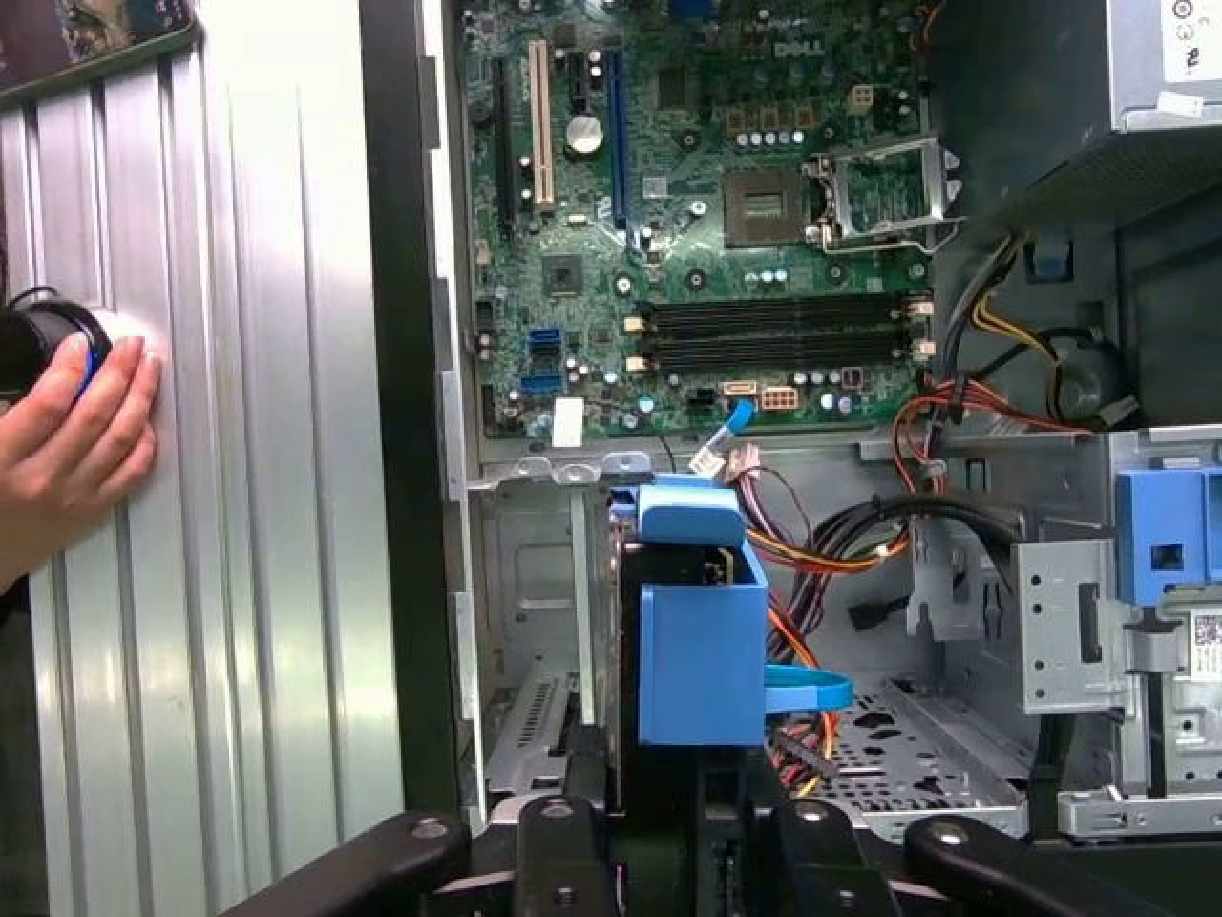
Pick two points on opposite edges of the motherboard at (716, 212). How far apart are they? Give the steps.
Actual size ≈ 24.4 cm
Endpoints: (474, 220), (940, 206)
Size in pixels = √((940 - 474)² + (220 - 206)²) = 466 px
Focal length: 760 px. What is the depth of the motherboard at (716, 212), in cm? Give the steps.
Distance from the camera = focal length · actual size / size in pixels = 760 · 24.4 / 466 = 39.8 cm
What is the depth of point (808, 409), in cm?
41.0
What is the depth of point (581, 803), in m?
0.113
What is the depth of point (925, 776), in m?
0.311
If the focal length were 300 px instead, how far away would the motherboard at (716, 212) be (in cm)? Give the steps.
Distance from the camera = focal length · actual size / size in pixels = 300 · 24.4 / 466 = 15.7 cm
